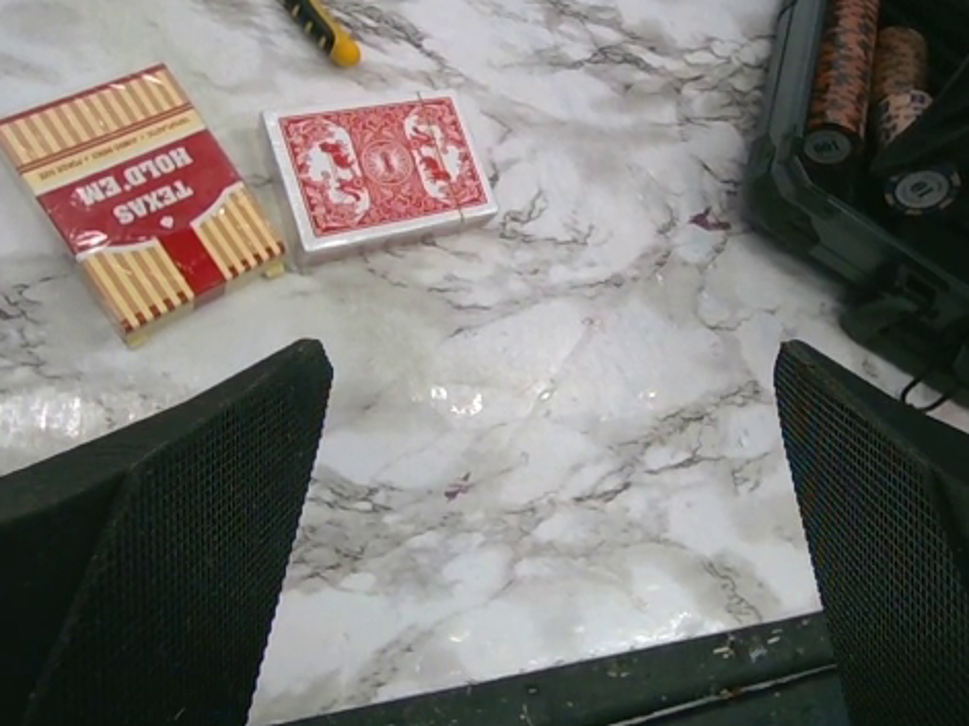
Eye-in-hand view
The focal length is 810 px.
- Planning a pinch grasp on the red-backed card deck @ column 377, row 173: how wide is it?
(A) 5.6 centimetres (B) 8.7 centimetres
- B
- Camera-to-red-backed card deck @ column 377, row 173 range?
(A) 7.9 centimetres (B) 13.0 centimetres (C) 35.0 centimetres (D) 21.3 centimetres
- C
